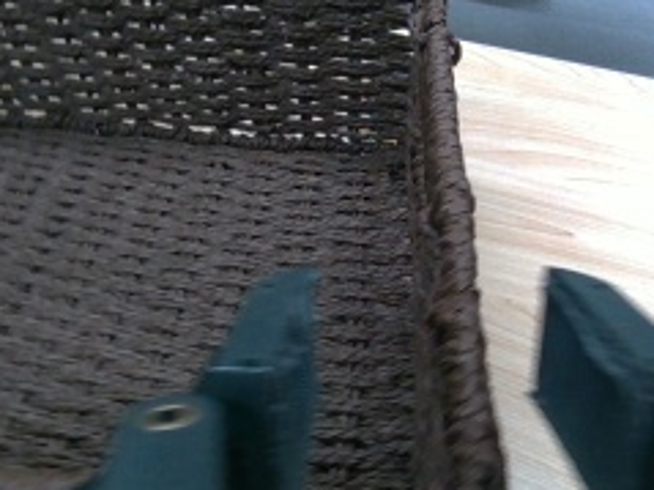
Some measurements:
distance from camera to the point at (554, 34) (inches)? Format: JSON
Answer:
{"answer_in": 63.0}
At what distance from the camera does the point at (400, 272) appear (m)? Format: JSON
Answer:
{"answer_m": 0.275}
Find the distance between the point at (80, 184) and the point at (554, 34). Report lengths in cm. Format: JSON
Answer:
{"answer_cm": 157.6}
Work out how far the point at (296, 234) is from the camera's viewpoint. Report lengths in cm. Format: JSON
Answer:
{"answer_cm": 29.4}
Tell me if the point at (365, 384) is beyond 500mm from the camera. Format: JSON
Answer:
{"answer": false}
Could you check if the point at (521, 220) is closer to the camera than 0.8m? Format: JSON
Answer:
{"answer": true}
